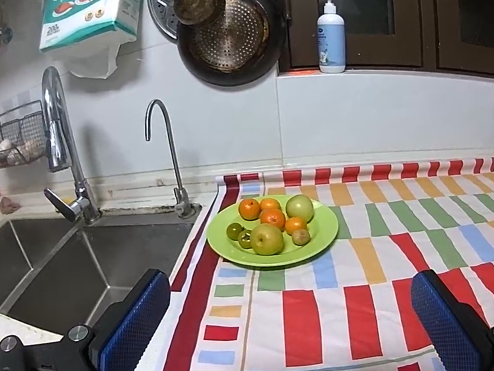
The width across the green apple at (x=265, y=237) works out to 48 millimetres.
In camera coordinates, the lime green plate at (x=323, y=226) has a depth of 483 millimetres.
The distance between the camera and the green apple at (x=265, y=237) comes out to 414 millimetres.
